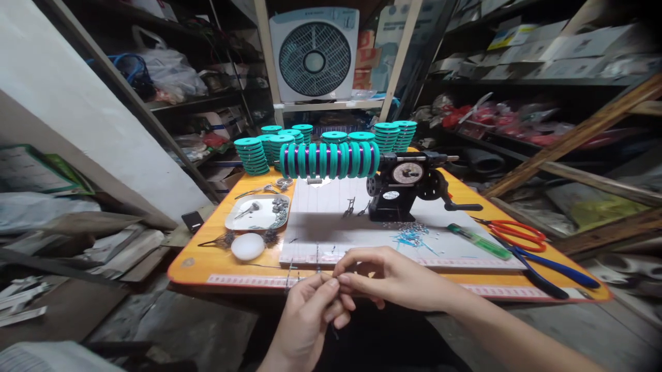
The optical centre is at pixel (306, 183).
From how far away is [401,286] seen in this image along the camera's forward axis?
17.4 centimetres

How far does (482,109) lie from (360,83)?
3.065 feet

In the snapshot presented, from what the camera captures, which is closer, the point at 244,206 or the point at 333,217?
the point at 333,217

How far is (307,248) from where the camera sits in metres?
0.294

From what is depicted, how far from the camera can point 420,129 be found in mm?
1713

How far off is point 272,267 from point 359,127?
1.001m

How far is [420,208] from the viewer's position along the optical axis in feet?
1.233

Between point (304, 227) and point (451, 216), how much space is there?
0.310 metres

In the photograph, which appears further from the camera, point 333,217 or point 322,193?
point 322,193

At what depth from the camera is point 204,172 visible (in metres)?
1.312

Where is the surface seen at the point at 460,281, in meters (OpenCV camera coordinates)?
(0.237, 0.200, 0.254)

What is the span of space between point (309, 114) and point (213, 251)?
3.378ft

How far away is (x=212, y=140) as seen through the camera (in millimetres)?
1168

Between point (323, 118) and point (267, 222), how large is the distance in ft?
2.926

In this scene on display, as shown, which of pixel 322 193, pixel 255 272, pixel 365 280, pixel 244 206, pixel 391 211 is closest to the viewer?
pixel 365 280

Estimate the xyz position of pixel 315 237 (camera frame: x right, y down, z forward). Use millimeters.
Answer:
(16, 134, 316)

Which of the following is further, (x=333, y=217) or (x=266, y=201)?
(x=266, y=201)

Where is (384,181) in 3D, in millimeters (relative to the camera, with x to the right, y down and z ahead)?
(140, -9, 299)

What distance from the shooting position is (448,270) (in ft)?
0.860

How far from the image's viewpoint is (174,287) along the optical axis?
0.909 ft

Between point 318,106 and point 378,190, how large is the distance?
0.603 meters

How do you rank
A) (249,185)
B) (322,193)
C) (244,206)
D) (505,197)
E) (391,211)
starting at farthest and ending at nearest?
1. (505,197)
2. (249,185)
3. (322,193)
4. (244,206)
5. (391,211)

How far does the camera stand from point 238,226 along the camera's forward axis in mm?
362
